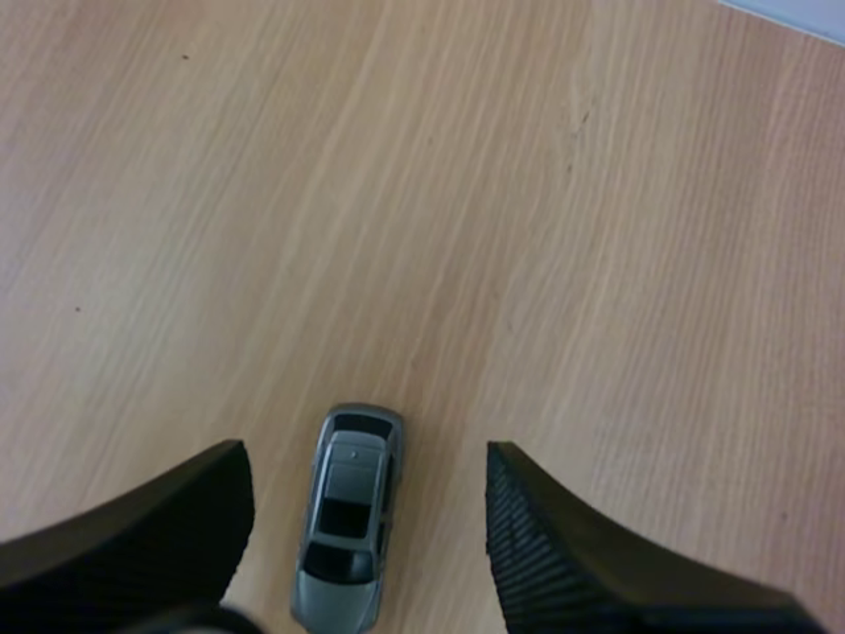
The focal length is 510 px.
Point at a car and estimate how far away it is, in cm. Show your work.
Location: (357, 468)
Opposite edges: (306, 513), (391, 527)
Size in the image = √((391 − 306)² + (527 − 513)²) = 86 px
Physical size ≈ 2.5 cm
Distance = focal length × physical size ÷ size in the image = 510 × 2.5 ÷ 86 = 14.8 cm
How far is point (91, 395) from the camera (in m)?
0.165
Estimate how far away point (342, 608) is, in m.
0.146
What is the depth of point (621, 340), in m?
0.182
